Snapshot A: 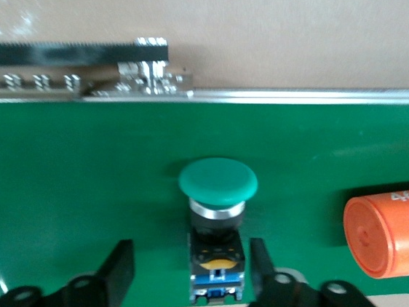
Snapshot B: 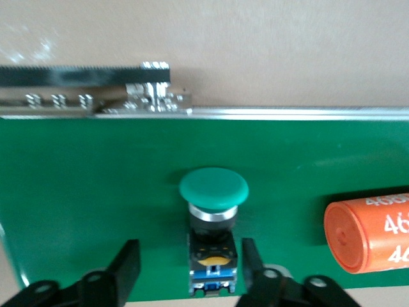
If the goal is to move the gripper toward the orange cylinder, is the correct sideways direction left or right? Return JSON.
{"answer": "right"}

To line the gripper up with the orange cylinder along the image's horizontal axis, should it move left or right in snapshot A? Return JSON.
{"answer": "right"}

